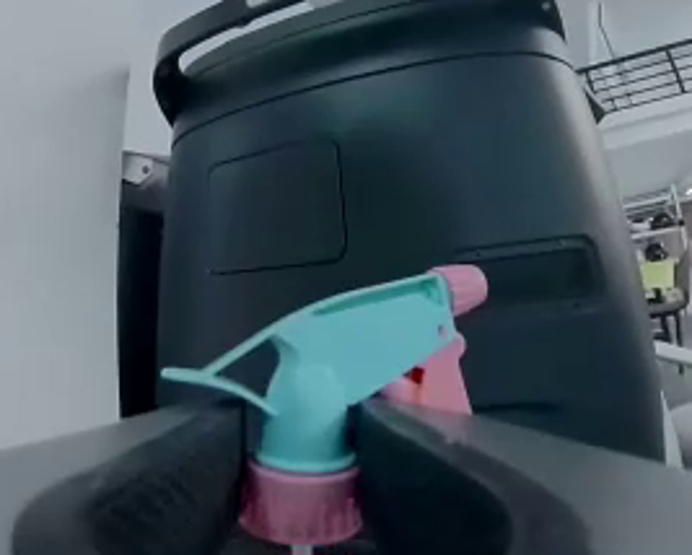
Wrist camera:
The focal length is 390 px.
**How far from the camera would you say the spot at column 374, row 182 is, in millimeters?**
Close to 339 mm.

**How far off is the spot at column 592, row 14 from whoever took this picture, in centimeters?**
The depth is 430.2 cm.

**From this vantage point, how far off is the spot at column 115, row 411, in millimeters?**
I'd say 365 mm.

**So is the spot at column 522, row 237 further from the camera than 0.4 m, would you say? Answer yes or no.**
no

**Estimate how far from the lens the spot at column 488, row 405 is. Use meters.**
About 0.305 m from the camera.

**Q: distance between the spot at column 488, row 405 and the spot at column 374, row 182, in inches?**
Roughly 8.2 in.

